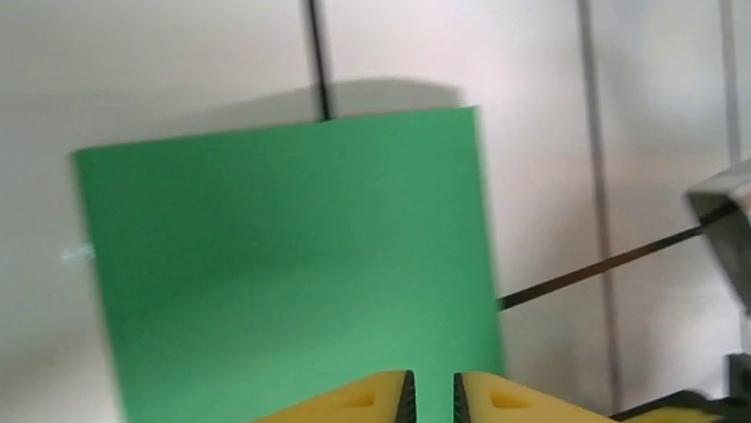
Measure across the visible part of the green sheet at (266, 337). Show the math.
Physical size ≈ 9.7 cm
Edge pixels: (114, 355), (496, 311)
Size in the image = √((496 - 114)² + (355 - 311)²) = 385 px
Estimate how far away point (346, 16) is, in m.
0.13
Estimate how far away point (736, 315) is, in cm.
25.4
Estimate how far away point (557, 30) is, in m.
0.18
